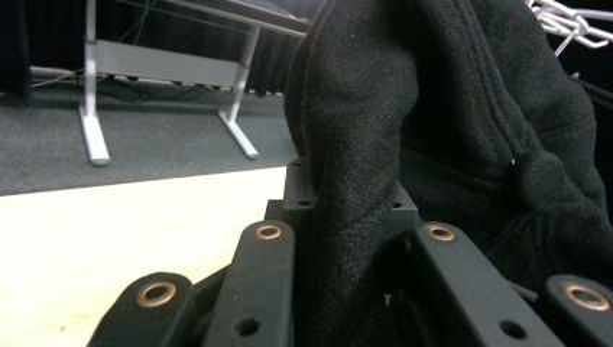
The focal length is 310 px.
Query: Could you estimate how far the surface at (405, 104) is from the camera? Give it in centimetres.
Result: 8.5 cm
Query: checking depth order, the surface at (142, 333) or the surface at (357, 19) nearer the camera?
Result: the surface at (142, 333)
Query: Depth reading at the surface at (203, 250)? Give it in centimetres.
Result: 42.7 cm
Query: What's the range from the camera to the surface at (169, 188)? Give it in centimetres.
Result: 50.0 cm
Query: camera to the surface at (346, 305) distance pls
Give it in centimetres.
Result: 7.1 cm
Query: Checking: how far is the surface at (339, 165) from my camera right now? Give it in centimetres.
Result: 7.7 cm
